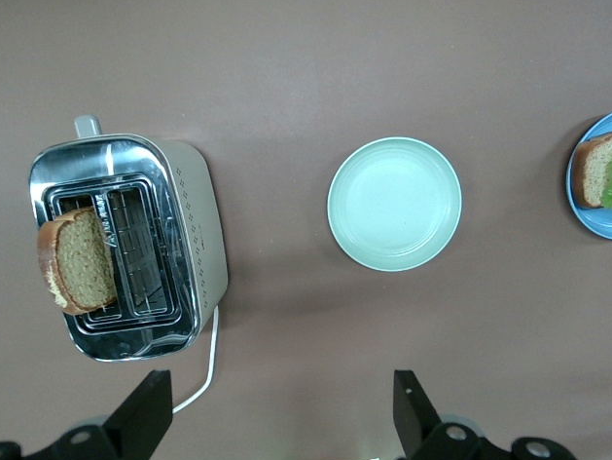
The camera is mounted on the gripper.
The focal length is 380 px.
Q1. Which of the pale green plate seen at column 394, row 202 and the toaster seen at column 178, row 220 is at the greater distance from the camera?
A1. pale green plate

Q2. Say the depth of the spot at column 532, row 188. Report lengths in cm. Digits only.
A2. 57.4

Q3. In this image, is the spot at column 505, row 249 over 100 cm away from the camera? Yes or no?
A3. No

